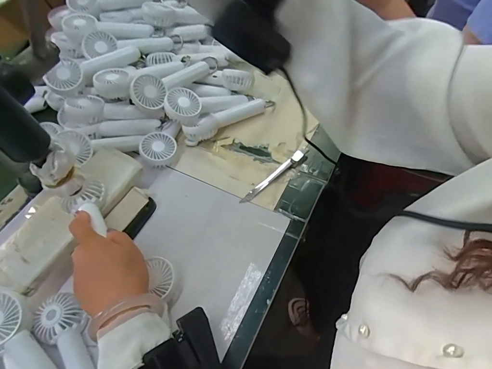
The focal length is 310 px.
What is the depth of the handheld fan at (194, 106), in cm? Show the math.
Edge pixels: (167, 92), (246, 102)
Actual size across the line of sight ≈ 13.3 cm
Size in pixels = √((246 − 167)² + (102 − 92)²) = 80 px
Distance from the camera = focal length × actual size / size in pixels = 310 × 13.3 / 80 = 51.5 cm
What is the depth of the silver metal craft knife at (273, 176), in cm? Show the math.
Edge pixels: (244, 202), (306, 148)
Actual size across the line of sight ≈ 12.6 cm
Size in pixels = √((306 − 244)² + (202 − 148)²) = 82 px
Distance from the camera = focal length × actual size / size in pixels = 310 × 12.6 / 82 = 47.6 cm
